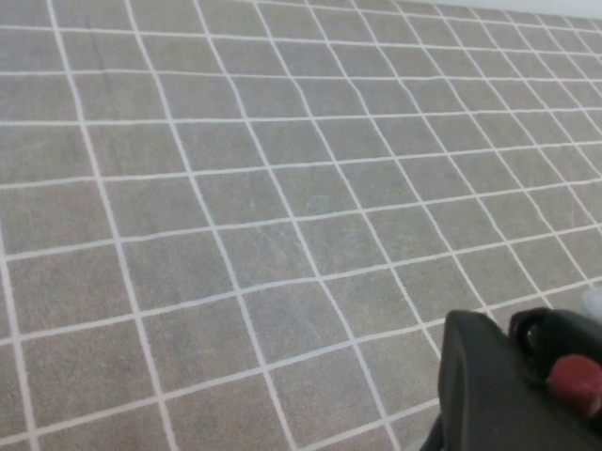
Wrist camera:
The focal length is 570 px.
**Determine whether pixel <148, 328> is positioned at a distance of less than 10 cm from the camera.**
Nope.

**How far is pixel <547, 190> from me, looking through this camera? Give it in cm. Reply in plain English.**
Looking through the camera, pixel <547, 190> is about 41.5 cm away.

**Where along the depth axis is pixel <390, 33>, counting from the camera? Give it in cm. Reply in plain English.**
The depth of pixel <390, 33> is 46.2 cm.

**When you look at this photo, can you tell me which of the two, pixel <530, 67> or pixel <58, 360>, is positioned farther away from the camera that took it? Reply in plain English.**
In terms of distance to the camera, between pixel <530, 67> and pixel <58, 360> the larger belongs to pixel <530, 67>.

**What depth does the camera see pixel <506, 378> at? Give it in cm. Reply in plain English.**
Pixel <506, 378> sits 8.4 cm from the camera.

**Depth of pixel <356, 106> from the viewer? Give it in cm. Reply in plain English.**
Pixel <356, 106> is at a depth of 39.3 cm.

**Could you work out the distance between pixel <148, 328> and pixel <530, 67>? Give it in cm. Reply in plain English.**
Going straight from pixel <148, 328> to pixel <530, 67> covers 42.8 cm.

